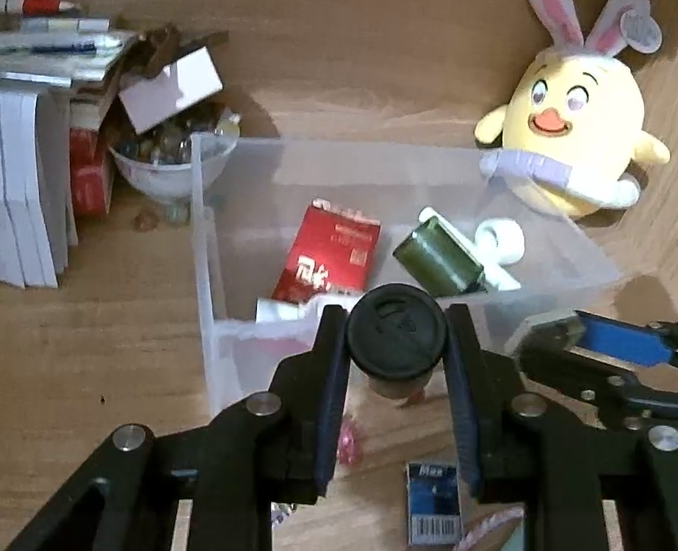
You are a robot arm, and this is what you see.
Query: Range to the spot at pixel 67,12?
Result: About 254mm.
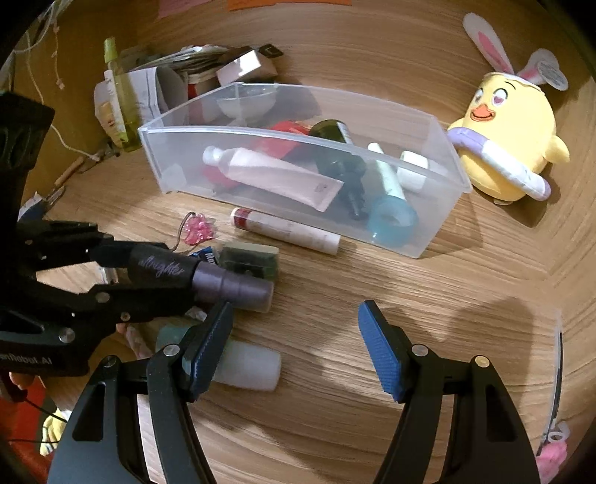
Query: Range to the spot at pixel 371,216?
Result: About 147mm.
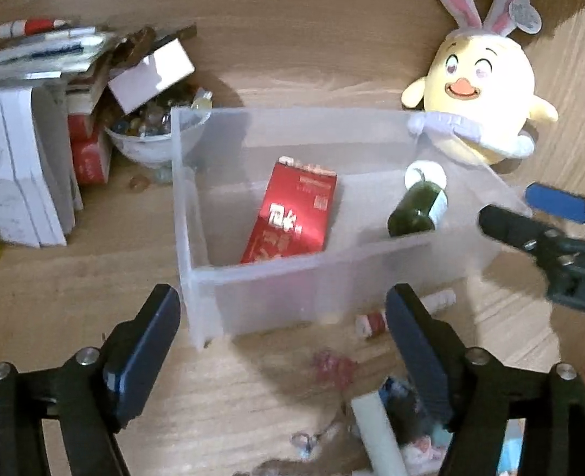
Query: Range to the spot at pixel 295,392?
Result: About 184mm.
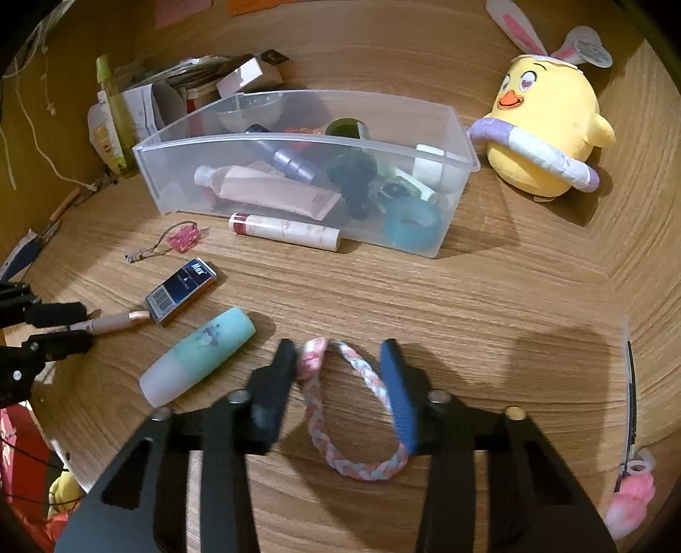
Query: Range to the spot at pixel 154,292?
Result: About 145mm.
